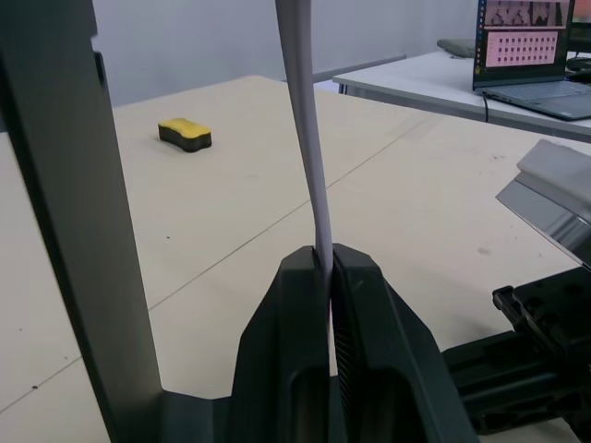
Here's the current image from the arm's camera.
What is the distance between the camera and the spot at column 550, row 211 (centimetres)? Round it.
12 centimetres
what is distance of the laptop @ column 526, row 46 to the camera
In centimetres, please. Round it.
82 centimetres
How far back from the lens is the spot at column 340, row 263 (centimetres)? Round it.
8 centimetres
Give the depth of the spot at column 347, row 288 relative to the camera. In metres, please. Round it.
0.07 metres
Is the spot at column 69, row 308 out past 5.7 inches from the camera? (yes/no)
No
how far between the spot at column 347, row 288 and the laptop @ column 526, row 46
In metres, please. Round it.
1.01 metres
